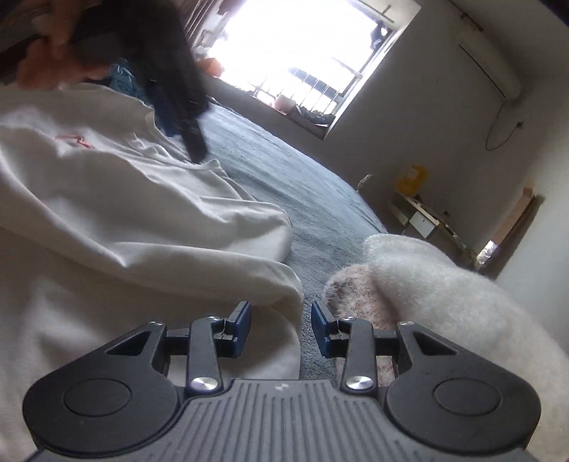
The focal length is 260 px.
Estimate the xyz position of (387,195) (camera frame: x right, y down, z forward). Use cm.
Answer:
(84.9, -40.6, 204.6)

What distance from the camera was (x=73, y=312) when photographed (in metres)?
0.096

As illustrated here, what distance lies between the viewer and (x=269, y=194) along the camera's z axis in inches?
17.35

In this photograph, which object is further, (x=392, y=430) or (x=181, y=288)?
(x=181, y=288)

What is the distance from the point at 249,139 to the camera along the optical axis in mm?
775

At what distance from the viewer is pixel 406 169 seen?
1945 mm

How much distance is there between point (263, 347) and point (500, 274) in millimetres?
1692

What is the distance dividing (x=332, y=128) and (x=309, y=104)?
0.743 metres

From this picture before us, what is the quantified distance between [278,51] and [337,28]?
26.36 inches

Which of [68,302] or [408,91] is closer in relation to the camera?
[68,302]

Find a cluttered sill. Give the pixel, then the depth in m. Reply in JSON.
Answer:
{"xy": [308, 117], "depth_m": 2.062}

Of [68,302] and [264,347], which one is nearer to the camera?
[68,302]

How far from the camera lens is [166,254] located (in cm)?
13.5

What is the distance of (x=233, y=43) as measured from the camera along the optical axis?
2.154m

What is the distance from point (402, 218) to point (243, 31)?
2.389 m

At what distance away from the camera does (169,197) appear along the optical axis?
193 mm

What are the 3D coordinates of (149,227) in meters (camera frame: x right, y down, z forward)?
(-0.099, -0.013, 0.181)

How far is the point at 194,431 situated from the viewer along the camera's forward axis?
4.2 centimetres
